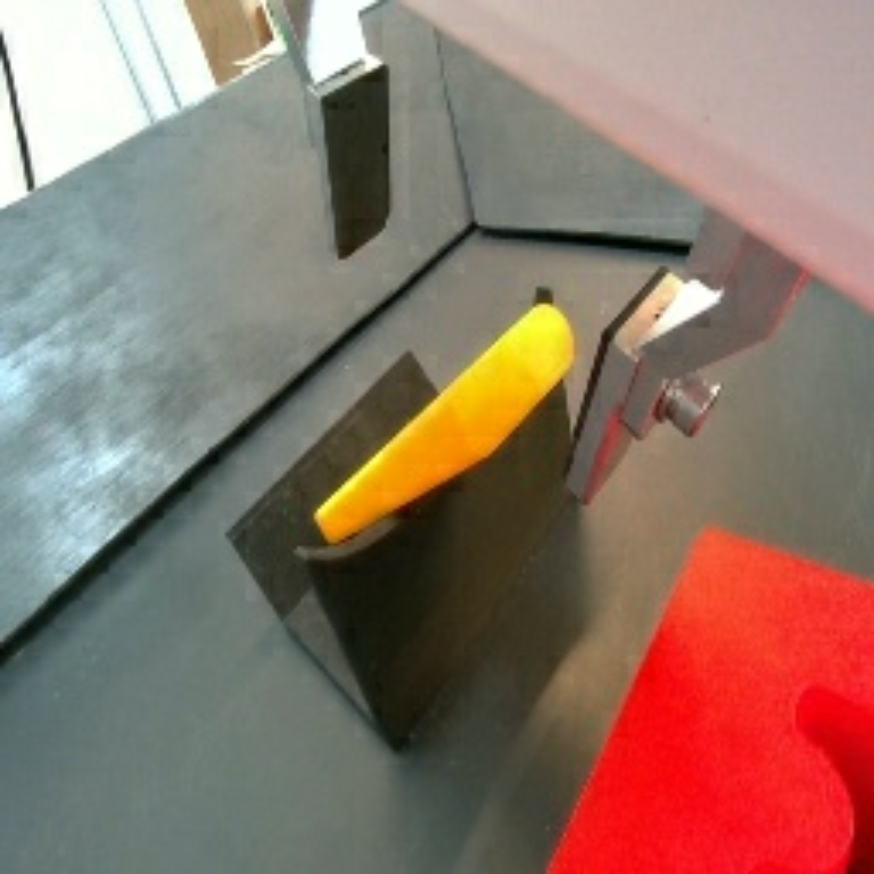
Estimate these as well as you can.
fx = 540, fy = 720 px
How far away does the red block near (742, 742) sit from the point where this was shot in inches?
4 inches
